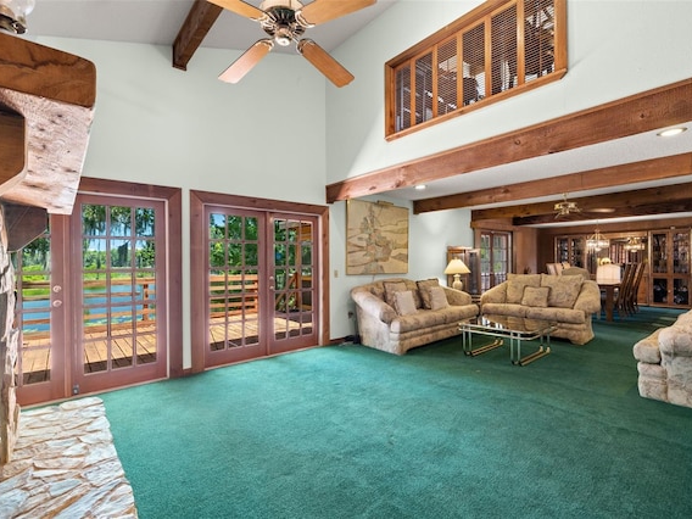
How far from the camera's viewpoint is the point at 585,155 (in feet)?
11.3

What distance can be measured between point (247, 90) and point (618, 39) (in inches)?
144

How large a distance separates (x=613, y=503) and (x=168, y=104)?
4747mm

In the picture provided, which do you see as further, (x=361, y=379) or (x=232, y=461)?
(x=361, y=379)

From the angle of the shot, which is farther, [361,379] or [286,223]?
[286,223]

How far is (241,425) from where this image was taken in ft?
8.92

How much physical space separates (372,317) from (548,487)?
3.21 m

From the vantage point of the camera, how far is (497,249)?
931cm

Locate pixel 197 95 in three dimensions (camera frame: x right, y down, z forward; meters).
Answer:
(-1.64, -1.81, 4.09)

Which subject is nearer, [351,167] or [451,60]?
[451,60]

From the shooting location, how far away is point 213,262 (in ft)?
14.0

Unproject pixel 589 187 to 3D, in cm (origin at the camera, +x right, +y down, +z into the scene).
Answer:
(290, -87, 444)

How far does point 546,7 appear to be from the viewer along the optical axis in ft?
9.98

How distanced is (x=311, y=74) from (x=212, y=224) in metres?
2.50

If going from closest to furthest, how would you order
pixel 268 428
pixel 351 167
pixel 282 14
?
pixel 282 14
pixel 268 428
pixel 351 167

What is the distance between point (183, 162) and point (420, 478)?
3.67 m

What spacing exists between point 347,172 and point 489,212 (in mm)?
4285

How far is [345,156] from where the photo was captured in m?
4.87

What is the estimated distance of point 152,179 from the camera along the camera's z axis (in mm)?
3784

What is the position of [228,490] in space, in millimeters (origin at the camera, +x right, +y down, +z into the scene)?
(-628, 1231, 1977)

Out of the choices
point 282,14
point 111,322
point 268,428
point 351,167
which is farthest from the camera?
point 351,167

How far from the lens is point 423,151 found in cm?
388

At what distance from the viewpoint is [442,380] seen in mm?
3678
